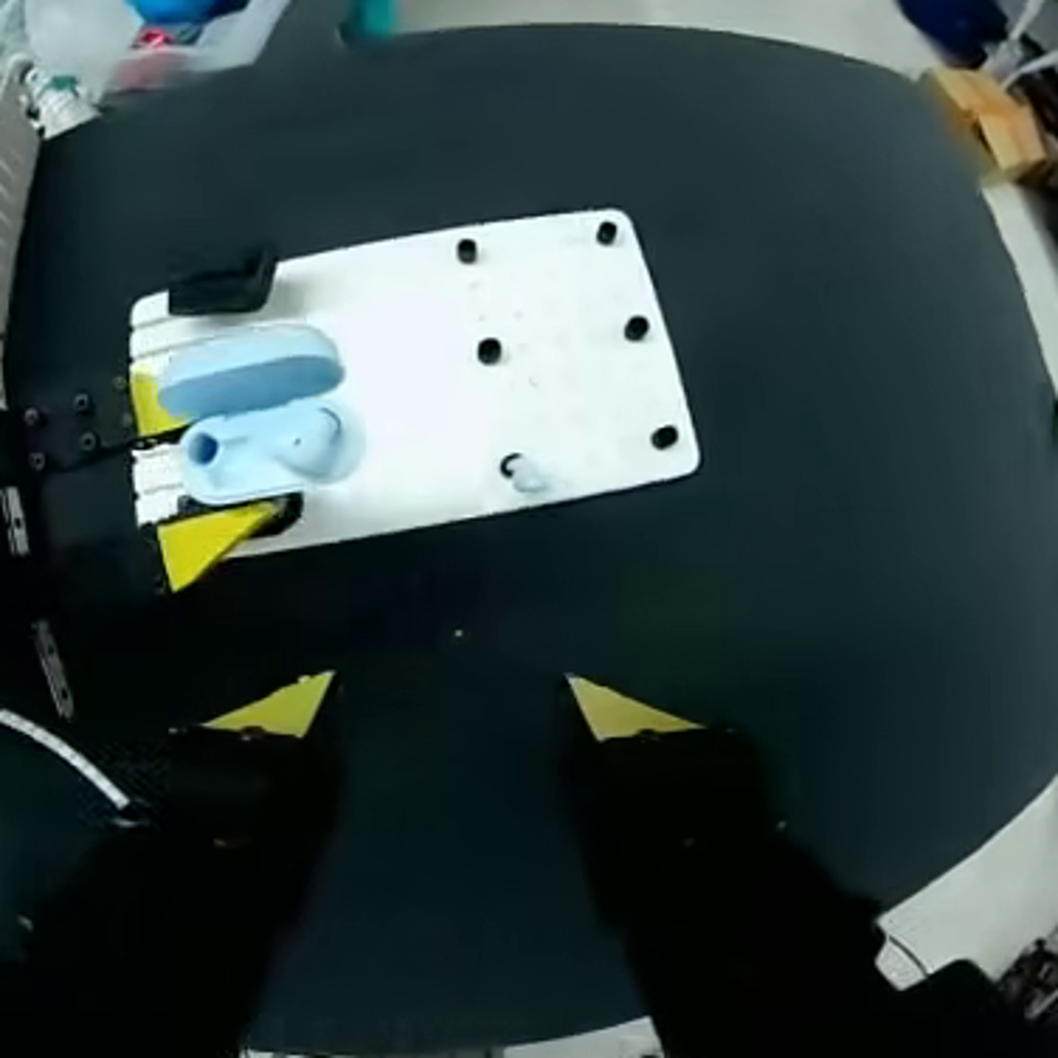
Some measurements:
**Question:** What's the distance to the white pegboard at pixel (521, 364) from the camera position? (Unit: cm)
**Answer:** The camera is 30.2 centimetres from the white pegboard at pixel (521, 364).

